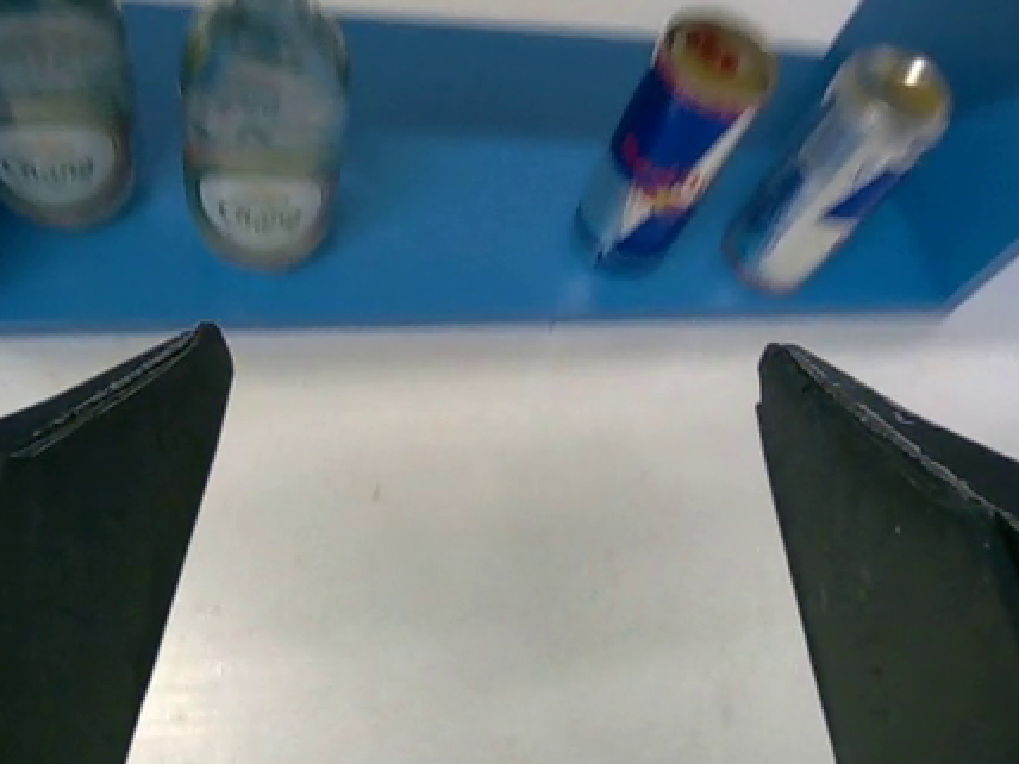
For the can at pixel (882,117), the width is 4.4 centimetres.
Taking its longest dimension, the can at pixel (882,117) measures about 14.1 centimetres.
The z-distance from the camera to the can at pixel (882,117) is 39.5 centimetres.
